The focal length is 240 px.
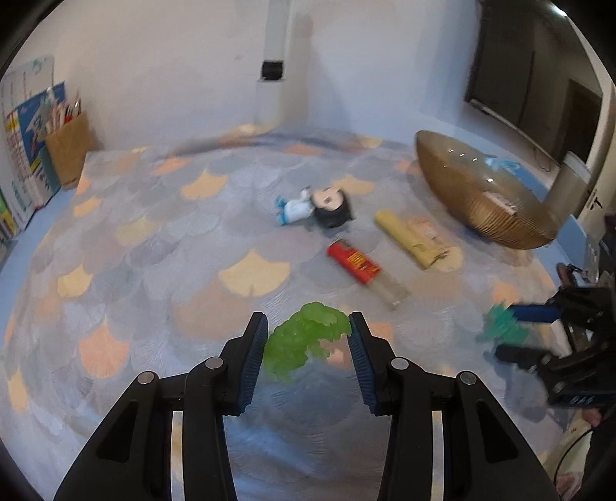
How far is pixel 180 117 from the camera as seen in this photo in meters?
0.32

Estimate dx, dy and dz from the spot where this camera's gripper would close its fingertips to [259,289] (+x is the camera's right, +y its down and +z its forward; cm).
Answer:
(-3.4, -1.1, 4.2)

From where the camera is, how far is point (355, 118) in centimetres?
39.1

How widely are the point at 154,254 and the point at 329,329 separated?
0.17 metres

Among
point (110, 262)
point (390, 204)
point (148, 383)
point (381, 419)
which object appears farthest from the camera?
point (390, 204)

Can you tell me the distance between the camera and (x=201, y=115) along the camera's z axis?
0.33 m

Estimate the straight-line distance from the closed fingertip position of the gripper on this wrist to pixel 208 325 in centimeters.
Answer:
6.9

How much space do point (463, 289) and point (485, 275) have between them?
5.0 cm

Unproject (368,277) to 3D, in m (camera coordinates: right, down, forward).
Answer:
(0.050, 0.016, 0.181)

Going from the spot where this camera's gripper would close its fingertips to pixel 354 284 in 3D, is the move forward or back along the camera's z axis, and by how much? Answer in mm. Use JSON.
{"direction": "forward", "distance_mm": 55}

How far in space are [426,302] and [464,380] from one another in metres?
0.13

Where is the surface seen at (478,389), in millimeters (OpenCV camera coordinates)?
(58, 44, 54)

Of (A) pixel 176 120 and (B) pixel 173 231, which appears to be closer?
(B) pixel 173 231

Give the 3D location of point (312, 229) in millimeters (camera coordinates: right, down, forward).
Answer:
(7, -27, 225)

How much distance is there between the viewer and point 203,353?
133mm

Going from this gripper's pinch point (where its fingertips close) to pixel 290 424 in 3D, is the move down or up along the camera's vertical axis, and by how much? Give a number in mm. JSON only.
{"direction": "down", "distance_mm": 60}

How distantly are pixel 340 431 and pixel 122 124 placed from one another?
0.54 meters

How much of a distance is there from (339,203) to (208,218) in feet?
0.42

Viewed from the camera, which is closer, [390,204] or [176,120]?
[390,204]

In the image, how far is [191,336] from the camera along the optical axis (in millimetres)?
139

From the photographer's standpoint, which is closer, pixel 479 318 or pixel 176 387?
pixel 176 387

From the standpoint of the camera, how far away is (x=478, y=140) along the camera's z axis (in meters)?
0.44

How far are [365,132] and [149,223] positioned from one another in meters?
0.41

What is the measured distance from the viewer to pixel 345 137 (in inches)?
13.45

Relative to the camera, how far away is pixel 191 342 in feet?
0.45

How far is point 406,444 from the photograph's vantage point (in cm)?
4.2

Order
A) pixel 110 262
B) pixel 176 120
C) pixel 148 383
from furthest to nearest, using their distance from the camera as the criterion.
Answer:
pixel 176 120, pixel 110 262, pixel 148 383
